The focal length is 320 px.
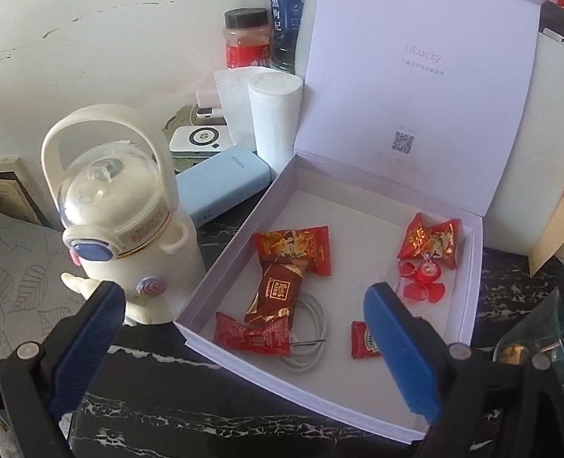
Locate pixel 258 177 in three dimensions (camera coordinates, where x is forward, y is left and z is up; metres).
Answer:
(0.368, 0.026, 0.059)

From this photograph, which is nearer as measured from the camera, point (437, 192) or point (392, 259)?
point (437, 192)

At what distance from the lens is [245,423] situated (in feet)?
0.762

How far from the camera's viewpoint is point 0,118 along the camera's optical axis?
1.561 ft

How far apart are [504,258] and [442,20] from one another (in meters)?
0.276

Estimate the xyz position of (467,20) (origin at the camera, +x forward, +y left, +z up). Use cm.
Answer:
(21.0, -17.5, 17.7)

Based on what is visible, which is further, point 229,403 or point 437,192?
point 437,192

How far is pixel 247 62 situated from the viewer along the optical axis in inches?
14.94

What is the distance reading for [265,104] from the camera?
12.04 inches

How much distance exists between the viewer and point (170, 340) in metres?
0.274

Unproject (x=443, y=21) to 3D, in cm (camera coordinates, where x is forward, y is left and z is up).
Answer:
(22.0, -15.3, 17.9)

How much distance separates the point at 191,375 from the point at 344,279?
17.0 centimetres

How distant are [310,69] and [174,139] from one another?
224 mm

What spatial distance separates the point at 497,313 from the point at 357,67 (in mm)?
295

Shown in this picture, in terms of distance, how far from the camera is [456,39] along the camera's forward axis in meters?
0.223

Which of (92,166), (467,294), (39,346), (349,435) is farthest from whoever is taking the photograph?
(467,294)

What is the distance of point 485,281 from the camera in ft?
1.017

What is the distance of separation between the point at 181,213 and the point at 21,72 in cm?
52.6

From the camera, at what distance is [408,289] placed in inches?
11.84

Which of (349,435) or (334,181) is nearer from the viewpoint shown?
(349,435)

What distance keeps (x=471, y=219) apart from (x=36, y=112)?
75.0cm

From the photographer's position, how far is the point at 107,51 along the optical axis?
0.407 metres

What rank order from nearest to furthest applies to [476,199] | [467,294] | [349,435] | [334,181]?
[349,435] < [467,294] < [476,199] < [334,181]
